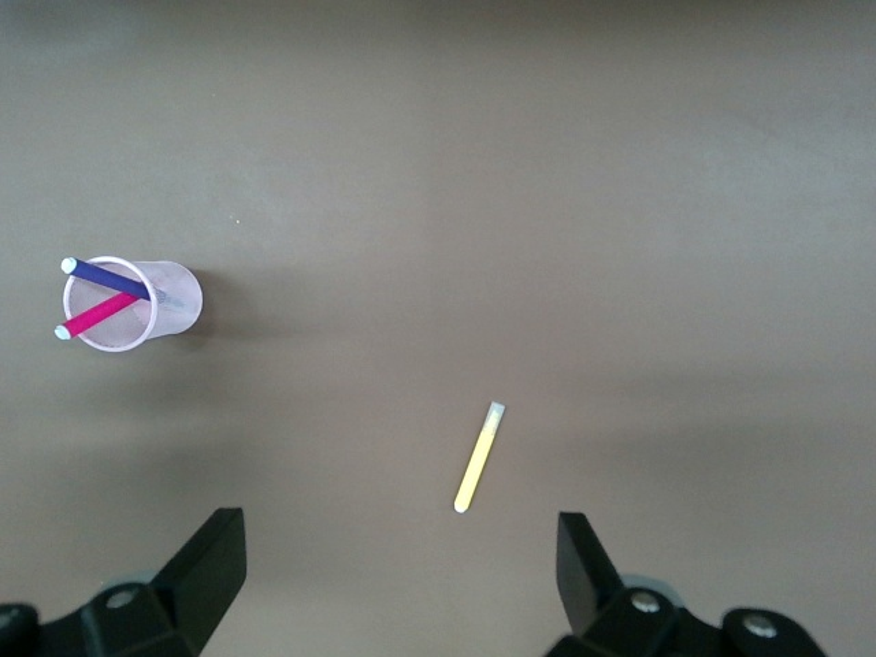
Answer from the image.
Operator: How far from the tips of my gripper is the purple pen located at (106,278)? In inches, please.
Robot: The fingertips are 17.3 inches from the purple pen located at (106,278).
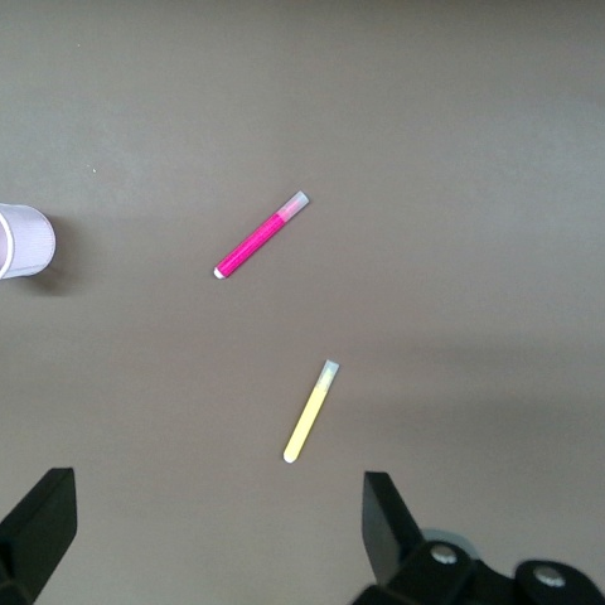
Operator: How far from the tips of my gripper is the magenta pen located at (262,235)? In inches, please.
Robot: The fingertips are 16.2 inches from the magenta pen located at (262,235).
